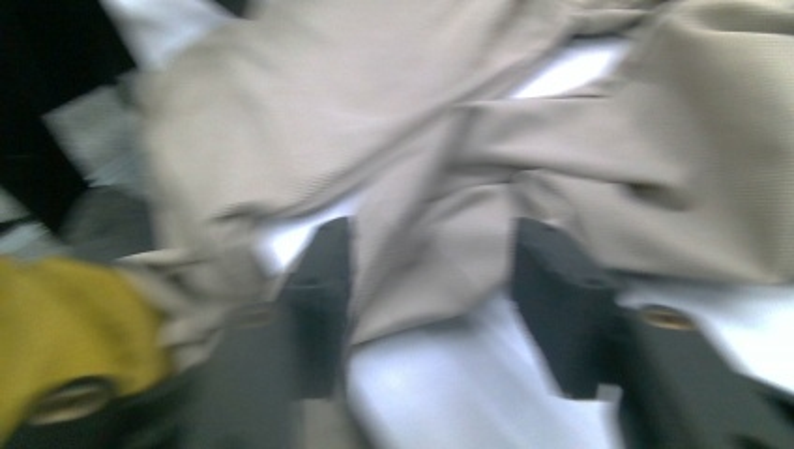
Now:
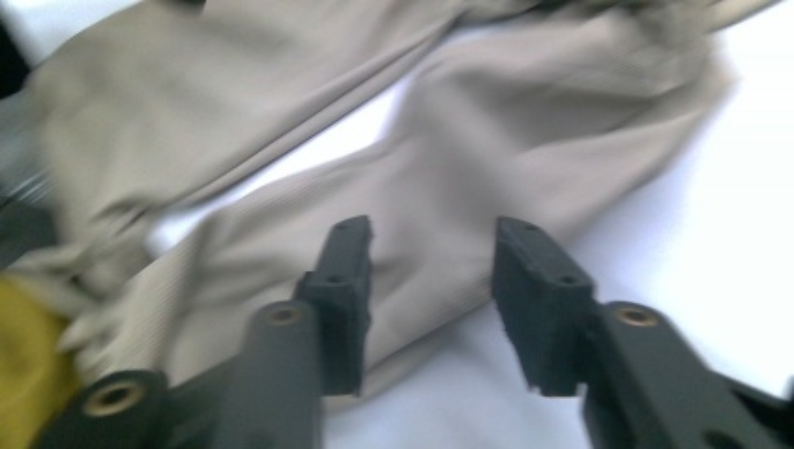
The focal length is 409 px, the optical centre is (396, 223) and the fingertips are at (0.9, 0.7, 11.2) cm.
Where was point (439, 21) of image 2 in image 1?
[549, 37]
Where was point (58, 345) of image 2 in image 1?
[159, 339]
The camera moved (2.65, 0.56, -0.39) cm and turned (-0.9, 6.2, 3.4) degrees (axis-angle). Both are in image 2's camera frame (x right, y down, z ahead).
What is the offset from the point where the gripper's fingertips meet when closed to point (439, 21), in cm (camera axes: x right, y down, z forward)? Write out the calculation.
Match in image 1: (549, 37)
Lens distortion: small
Without the rotation = (549, 37) rotated by (0.9, -6.2, -3.4) degrees = (490, 28)
Parallax in x = 490 - 439 = 51 px
Pixels from centre = 490 - 396 = 94 px
Depth = (focal length × move right - pixels from centre × move ahead) / parallax = (409 × 2.65 - 94 × (-0.39)) / 51 = (1083.85 - (-36.66)) / 51 = 1120.51 / 51 = 22.0 cm
Right of the camera = (x - centre x) × depth / focal length = (439 - 396) × 22.0 / 409 = 2.3 cm
Down from the camera = (y - centre y) × depth / focal length = (21 - 223) × 22.0 / 409 = -10.9 cm
From the fingertips = (right, down, depth) - fingertips = (2.3, -10.9, 22.0) - (0.9, 0.7, 11.2) = (1.4, -11.6, 10.8) cm
Between the fingers? no
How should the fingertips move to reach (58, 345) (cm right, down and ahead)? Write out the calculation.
Match in image 1: (159, 339)
Lens distortion: small
Without the rotation = (159, 339) rotated by (0.9, -6.2, -3.4) degrees = (105, 356)
Parallax in x = 105 - 58 = 47 px
Pixels from centre = 105 - 396 = -291 px
Depth = (focal length × move right - pixels from centre × move ahead) / parallax = (409 × 2.65 - (-291) × (-0.39)) / 47 = (1083.85 - 113.49) / 47 = 970.36 / 47 = 20.6 cm
Right of the camera ≈ -17.2 cm
Down from the camera ≈ 6.2 cm
From the fingertips = (right, down, depth) - fingertips = (-17.2, 6.2, 20.6) - (0.9, 0.7, 11.2) = (-18.1, 5.5, 9.4) cm
Between the fingers? no
